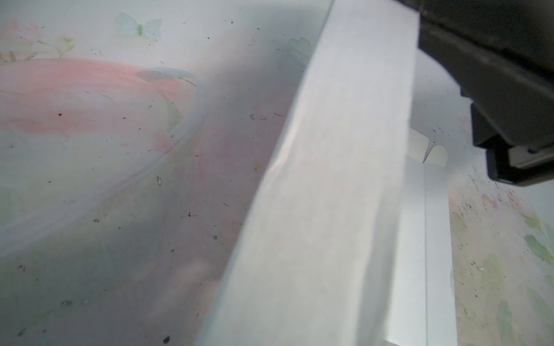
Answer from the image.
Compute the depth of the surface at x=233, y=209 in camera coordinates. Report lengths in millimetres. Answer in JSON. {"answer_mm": 169}
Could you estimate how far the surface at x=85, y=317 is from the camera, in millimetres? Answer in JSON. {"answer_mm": 121}
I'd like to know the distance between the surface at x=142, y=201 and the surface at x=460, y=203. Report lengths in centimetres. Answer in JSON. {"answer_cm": 36.1}
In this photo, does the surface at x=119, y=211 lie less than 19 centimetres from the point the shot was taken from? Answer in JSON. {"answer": true}
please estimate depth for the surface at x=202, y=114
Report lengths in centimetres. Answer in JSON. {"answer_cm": 19.4}
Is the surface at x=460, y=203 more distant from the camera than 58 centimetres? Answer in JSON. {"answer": false}
